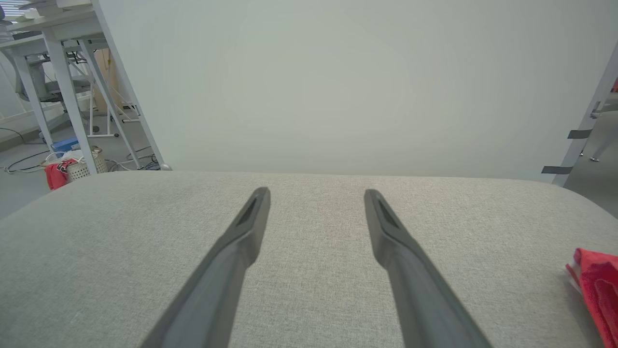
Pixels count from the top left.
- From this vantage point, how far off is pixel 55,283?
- In this image, the depth of pixel 55,283 is roughly 27 cm.
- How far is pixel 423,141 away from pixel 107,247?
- In the real scene, pixel 423,141 and pixel 107,247 are separated by 64 cm, point to point.
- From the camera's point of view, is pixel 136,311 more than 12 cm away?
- yep
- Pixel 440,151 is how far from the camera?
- Along the camera's viewing axis, pixel 440,151 is 58 cm out.
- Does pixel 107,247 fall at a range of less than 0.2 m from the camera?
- nope
